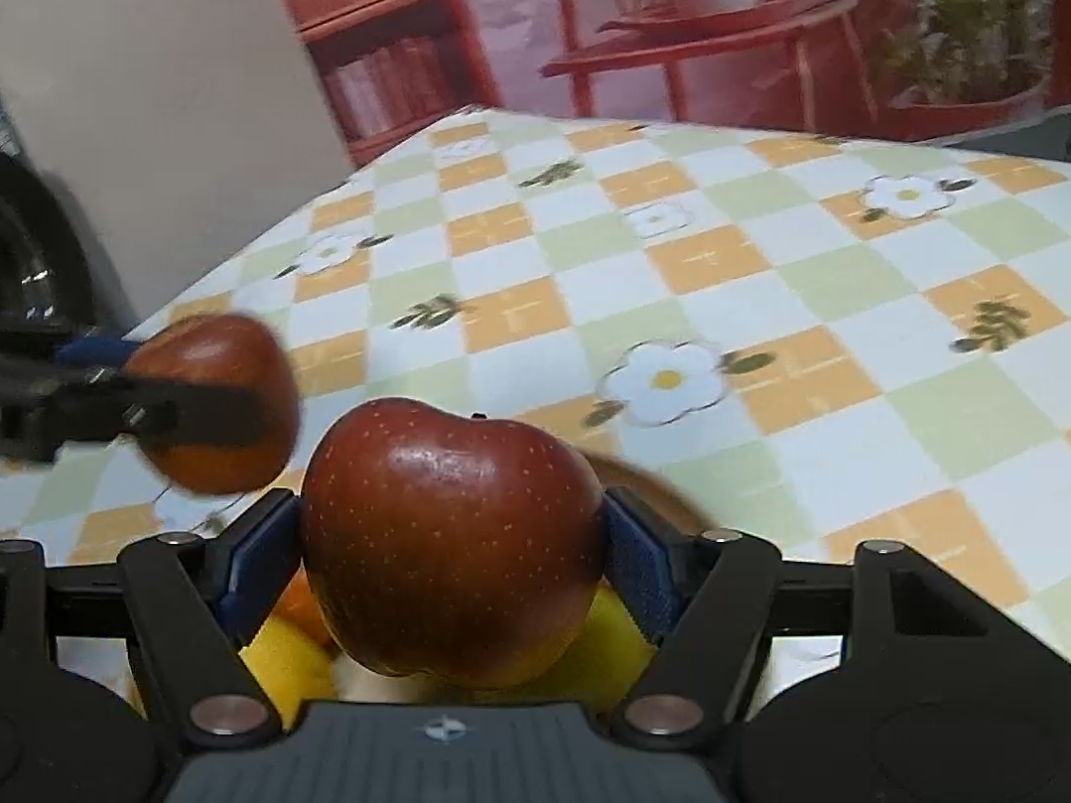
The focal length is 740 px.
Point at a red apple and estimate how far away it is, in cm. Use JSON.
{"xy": [452, 540], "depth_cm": 11.5}
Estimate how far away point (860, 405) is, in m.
0.26
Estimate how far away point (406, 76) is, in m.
0.91
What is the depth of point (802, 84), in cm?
91.0
